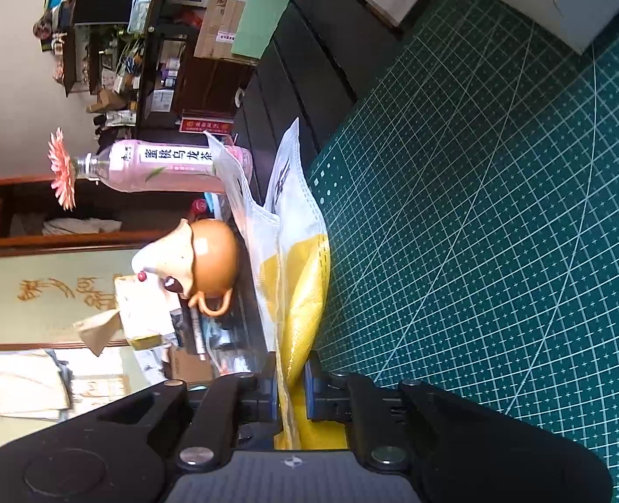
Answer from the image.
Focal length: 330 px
### How much farther into the scene does point (41,265) lie than point (375,201), in meters?
1.31

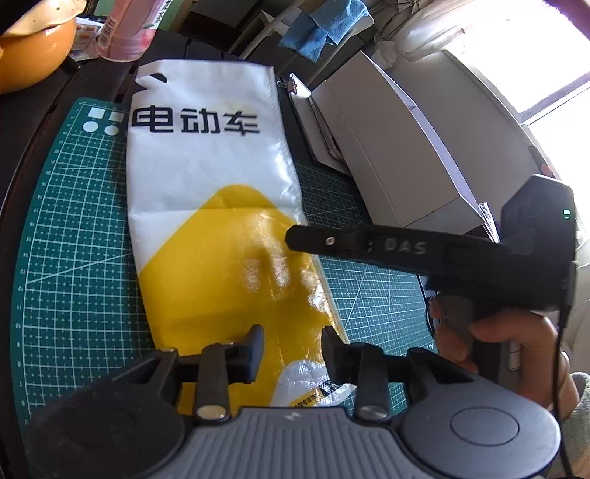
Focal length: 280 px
### How much farther into the scene does point (343,310) lie than point (63,289), in meters?
0.14

